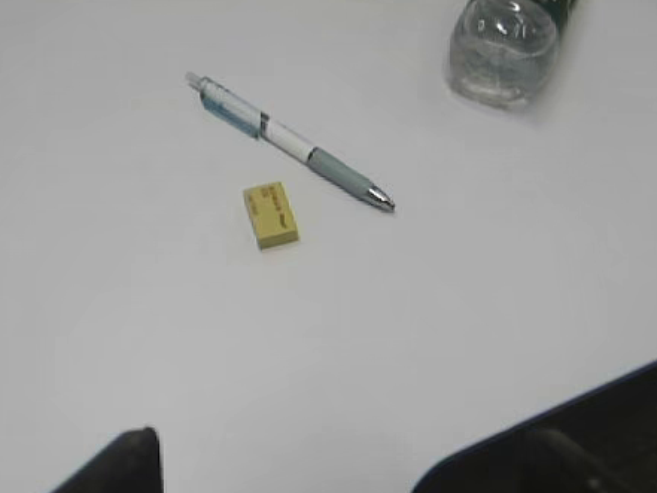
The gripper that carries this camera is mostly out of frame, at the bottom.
If the end effector travels 0.42 meters straight along where it's pointed, does it stop short of the bottle?
(1) No
(2) Yes
1
If the end effector travels 0.1 meters straight along where it's pointed, does it stop short of the small yellow eraser located at [267, 201]?
(1) Yes
(2) No
1
If the end effector travels 0.56 meters straight along where it's pointed, does it stop short of the pen located at [248, 118]?
(1) No
(2) Yes
1
Up or down from the gripper's aim in the wrist cam: how far to the pen located at [248, 118] in m?
Up: 0.013 meters
